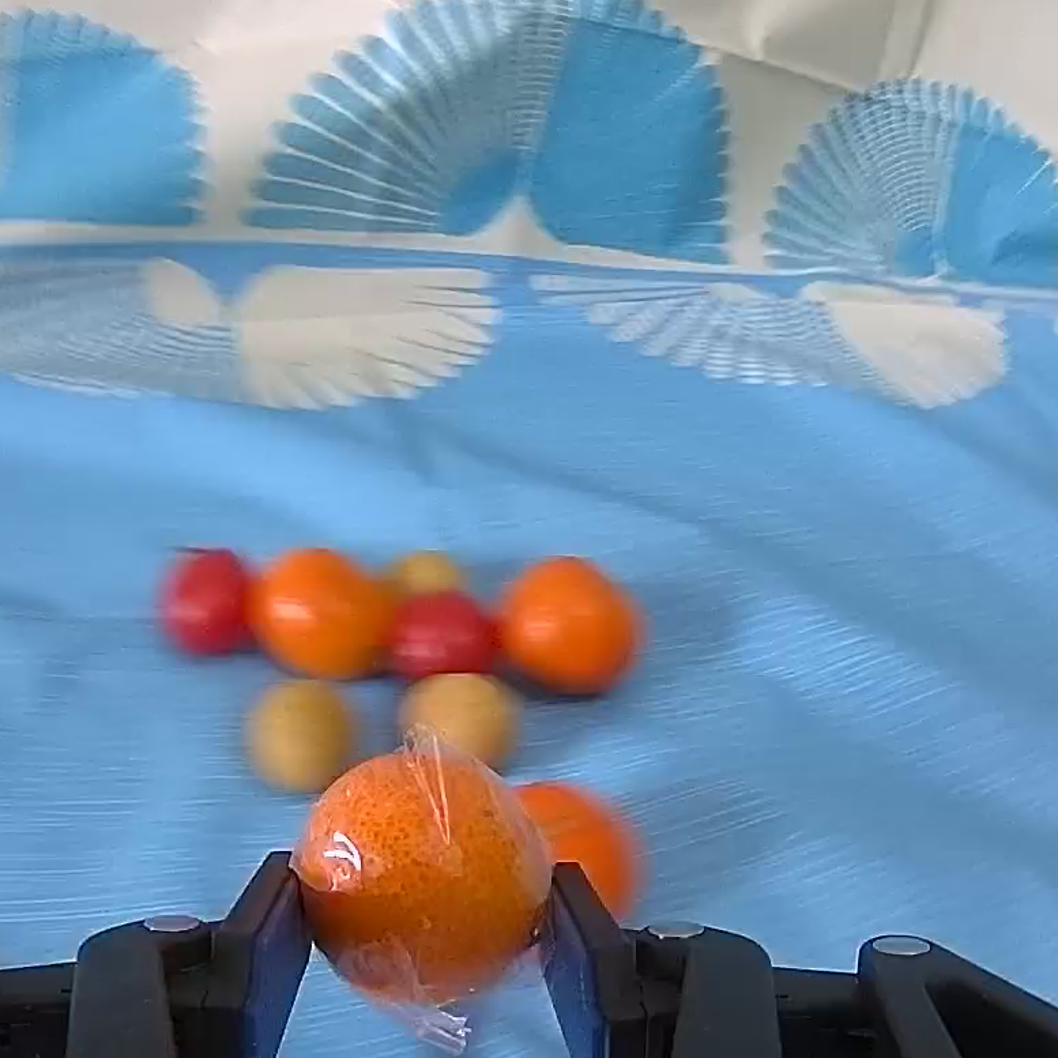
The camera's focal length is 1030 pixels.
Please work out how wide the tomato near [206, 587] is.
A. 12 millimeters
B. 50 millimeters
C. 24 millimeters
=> C.
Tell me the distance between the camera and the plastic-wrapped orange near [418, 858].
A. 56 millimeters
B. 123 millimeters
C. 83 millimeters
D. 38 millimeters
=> B.
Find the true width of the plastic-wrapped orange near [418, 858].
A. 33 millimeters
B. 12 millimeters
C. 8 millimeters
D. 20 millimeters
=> A.
